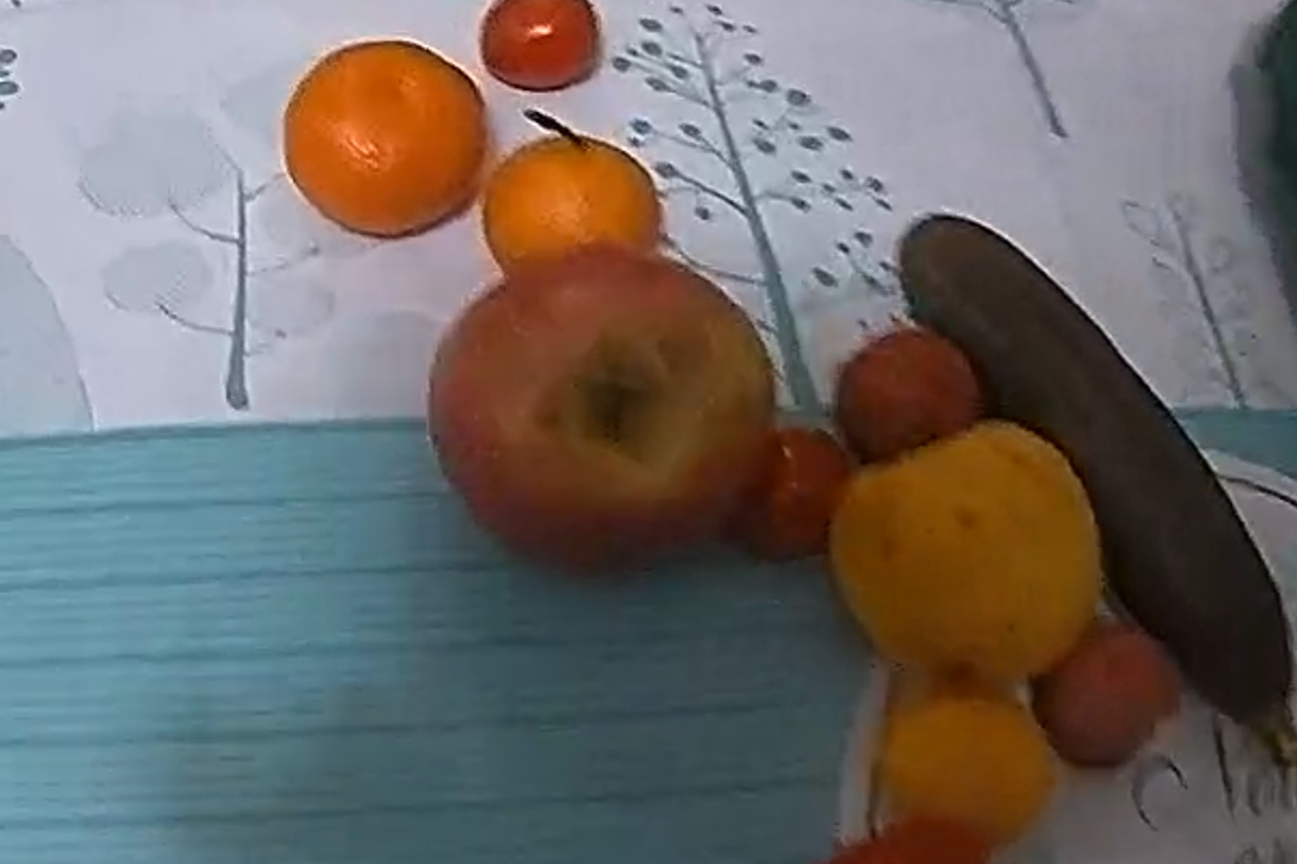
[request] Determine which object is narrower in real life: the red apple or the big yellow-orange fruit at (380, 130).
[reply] the big yellow-orange fruit
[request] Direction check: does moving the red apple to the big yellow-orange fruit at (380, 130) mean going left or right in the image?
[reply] left
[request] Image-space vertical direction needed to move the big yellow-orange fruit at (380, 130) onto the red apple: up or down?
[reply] down
